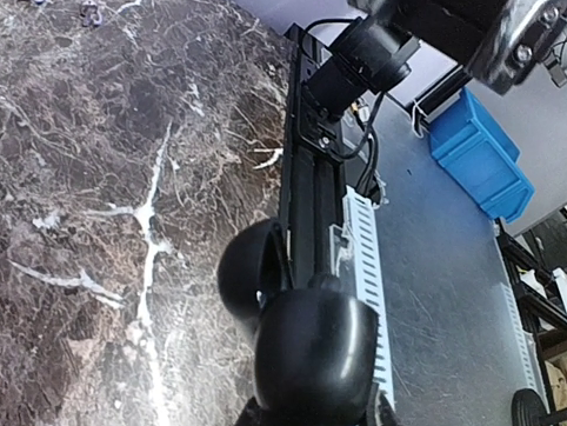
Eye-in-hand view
Give the depth of the spot at pixel [194, 212] relative to the camera.
1) 16.7 in
2) 11.8 in
2
Estimate how far from the lens the spot at pixel [338, 414] is.
1) 9.7 in
2) 18.7 in
3) 2.6 in
4) 5.0 in
3
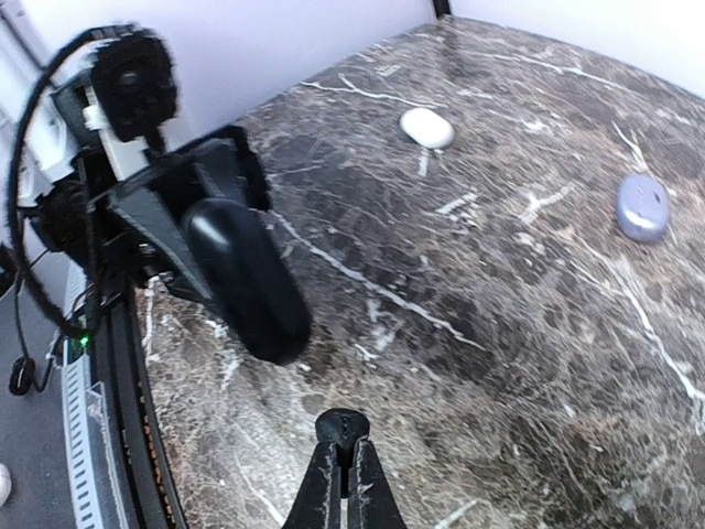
Give the depth of the spot at pixel [215, 25] relative to the camera.
1) 9.9 in
2) 20.1 in
2
Estimate how far from the lens the spot at pixel [401, 40] is.
1) 6.7 in
2) 23.6 in
3) 10.2 in
4) 15.5 in
2
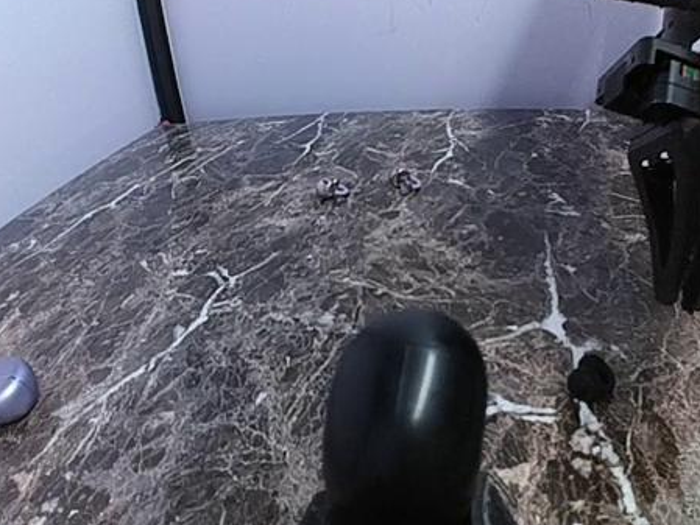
Give the depth of the spot at pixel [7, 317] relative to the camera.
1) 14.6 in
2) 27.6 in
1
Estimate how far from the lens the spot at pixel [217, 281] is.
1) 1.6 in
2) 14.8 in
3) 7.1 in
4) 3.4 in
2
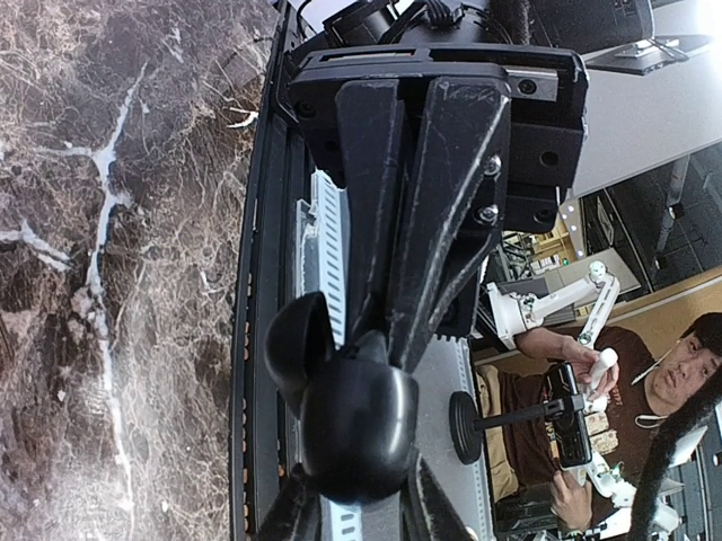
Give the depth of the spot at pixel [366, 42] relative to the camera.
1) 49.4 in
2) 26.4 in
3) 14.1 in
3
Estimate how far from the lens the spot at pixel [318, 431] is.
1) 1.5 in
2) 4.5 in
3) 2.6 in
3
